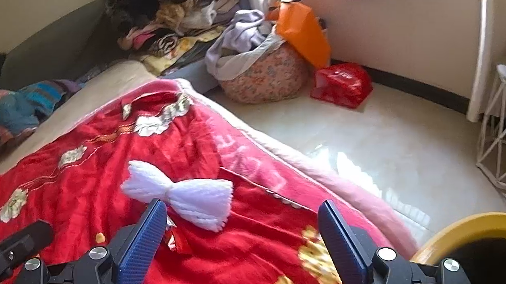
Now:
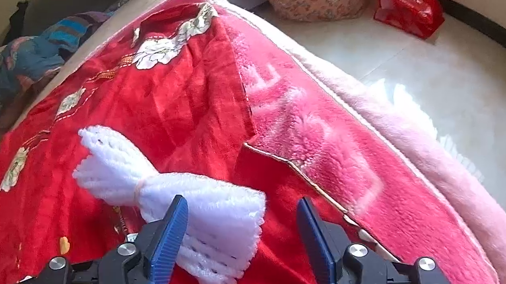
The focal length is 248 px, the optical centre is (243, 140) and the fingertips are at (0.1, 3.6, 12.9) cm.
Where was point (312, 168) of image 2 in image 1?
[252, 177]
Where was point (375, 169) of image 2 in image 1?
[283, 176]
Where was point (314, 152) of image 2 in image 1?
[252, 171]
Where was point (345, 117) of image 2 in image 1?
[268, 157]
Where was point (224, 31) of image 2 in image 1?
[200, 115]
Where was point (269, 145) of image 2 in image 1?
[231, 170]
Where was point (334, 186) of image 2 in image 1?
[262, 182]
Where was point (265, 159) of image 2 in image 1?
[231, 174]
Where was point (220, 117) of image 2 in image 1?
[206, 159]
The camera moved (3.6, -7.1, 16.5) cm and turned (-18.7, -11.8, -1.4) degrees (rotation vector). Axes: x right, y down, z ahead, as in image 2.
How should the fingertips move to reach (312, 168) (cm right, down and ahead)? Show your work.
In image 1: (252, 177)
Lens distortion: small
Without the rotation = (252, 177) rotated by (18.7, 11.8, 1.4) degrees = (305, 96)
Disparity in y = 96 - 168 = -72 px
Pixels from centre = 96 - 140 = -44 px
Depth = (focal length · move down - pixels from centre · move ahead) / disparity = (248 · (-7.1) - (-44) · 16.5) / (-72) = (-1760.8 - (-726)) / (-72) = -1034.8 / (-72) = 14.4 cm
Right of the camera = (x - centre x) · depth / focal length = (312 - 243) · 14.4 / 248 = 4.0 cm
Down from the camera = (y - centre y) · depth / focal length = (168 - 140) · 14.4 / 248 = 1.6 cm
From the fingertips = (right, down, depth) - fingertips = (4.0, 1.6, 14.4) - (0.1, 3.6, 12.9) = (3.9, -2.0, 1.5) cm
Would the fingertips close on that exact spot? no
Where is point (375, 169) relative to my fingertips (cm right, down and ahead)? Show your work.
In image 1: (283, 176)
Lens distortion: large, but it mostly cancels out here
Without the rotation = (283, 176) rotated by (18.7, 11.8, 1.4) degrees = (339, 95)
Disparity in y = 95 - 169 = -74 px
Pixels from centre = 95 - 140 = -45 px
Depth = (focal length · move down - pixels from centre · move ahead) / disparity = (248 · (-7.1) - (-45) · 16.5) / (-74) = (-1760.8 - (-742.5)) / (-74) = -1018.3 / (-74) = 13.8 cm
Right of the camera ≈ 8.3 cm
Down from the camera ≈ 1.8 cm
From the fingertips = (right, down, depth) - fingertips = (8.3, 1.8, 13.8) - (0.1, 3.6, 12.9) = (8.2, -1.8, 0.9) cm
Would the fingertips close on that exact spot? no
